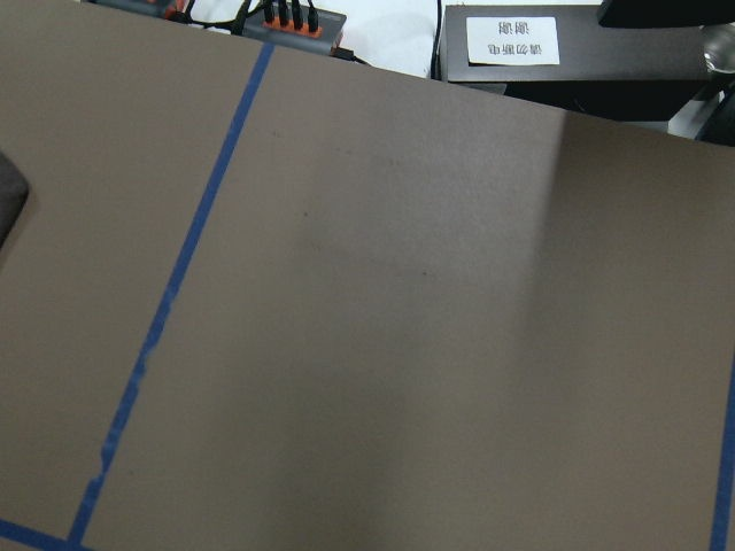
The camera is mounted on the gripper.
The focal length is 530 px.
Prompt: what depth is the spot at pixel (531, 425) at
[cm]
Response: 36.1 centimetres

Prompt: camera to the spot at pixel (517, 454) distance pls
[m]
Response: 0.357 metres

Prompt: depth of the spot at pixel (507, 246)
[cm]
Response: 39.3 centimetres

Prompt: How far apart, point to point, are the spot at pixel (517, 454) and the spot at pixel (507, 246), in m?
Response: 0.146 metres

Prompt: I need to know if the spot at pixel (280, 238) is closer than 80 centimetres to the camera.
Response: yes

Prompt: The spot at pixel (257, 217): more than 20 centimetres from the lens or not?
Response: yes

